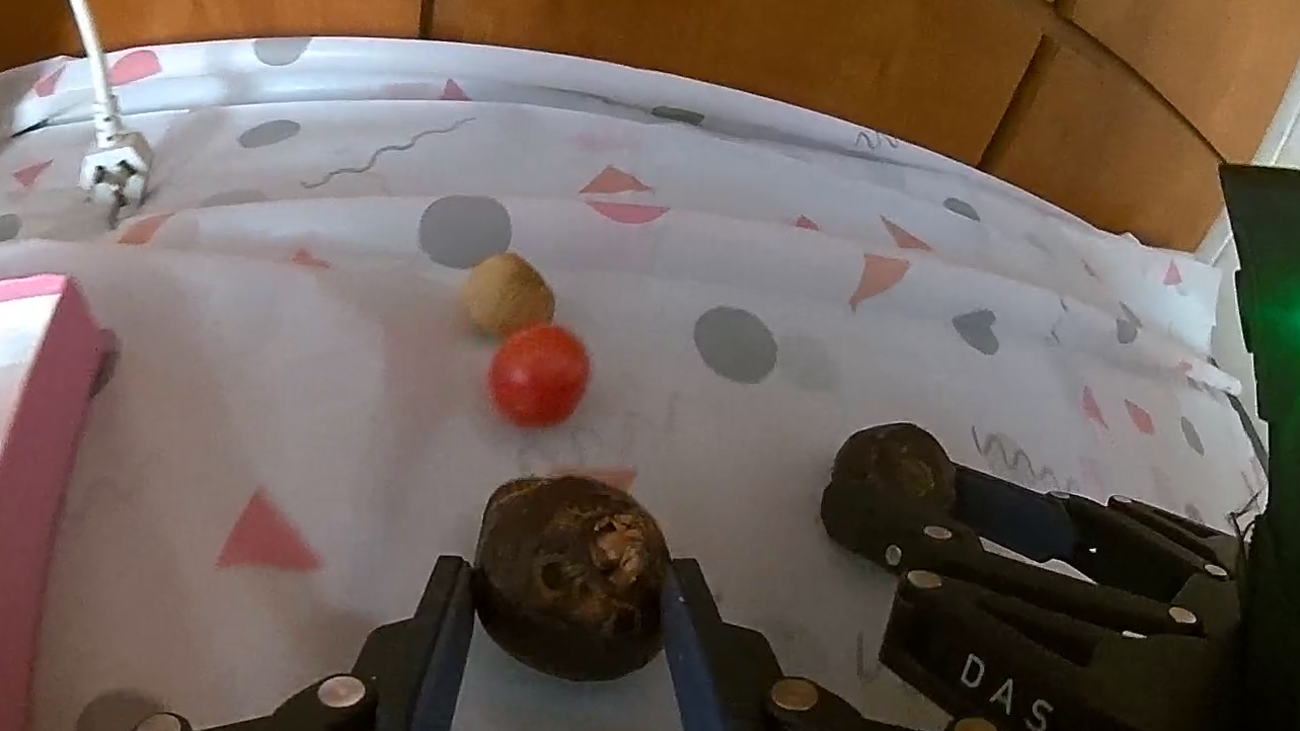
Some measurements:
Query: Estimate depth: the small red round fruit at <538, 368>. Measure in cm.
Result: That's 15.4 cm.
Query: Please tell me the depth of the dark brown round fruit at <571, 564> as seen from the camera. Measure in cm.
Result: Approximately 11.1 cm.
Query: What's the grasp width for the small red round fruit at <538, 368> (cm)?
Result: Around 2.6 cm, I'd say.
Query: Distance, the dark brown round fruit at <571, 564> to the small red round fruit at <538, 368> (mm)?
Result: Best guess: 58 mm.
